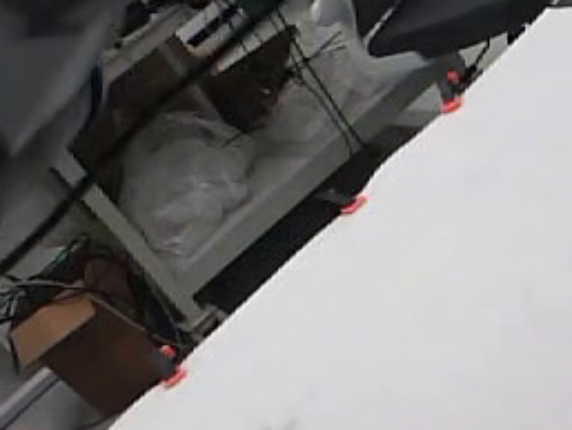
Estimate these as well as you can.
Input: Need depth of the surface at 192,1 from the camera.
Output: 2.48 m
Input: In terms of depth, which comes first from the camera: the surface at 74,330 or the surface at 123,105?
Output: The surface at 74,330
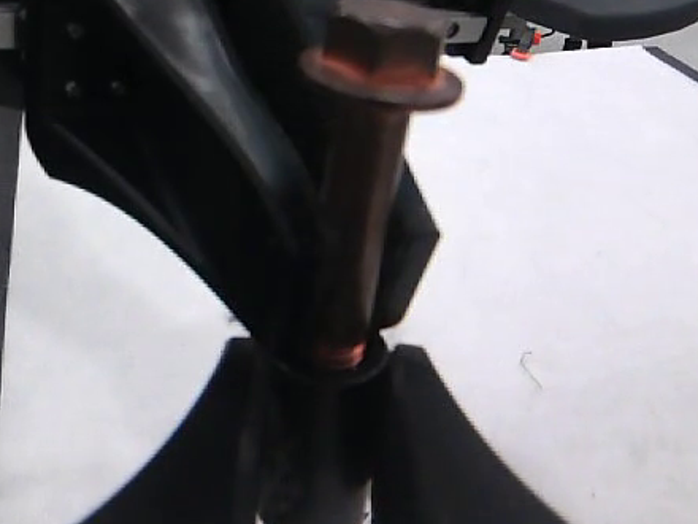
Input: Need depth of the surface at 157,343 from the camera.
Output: 0.39 m
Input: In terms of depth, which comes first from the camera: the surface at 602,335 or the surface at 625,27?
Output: The surface at 602,335
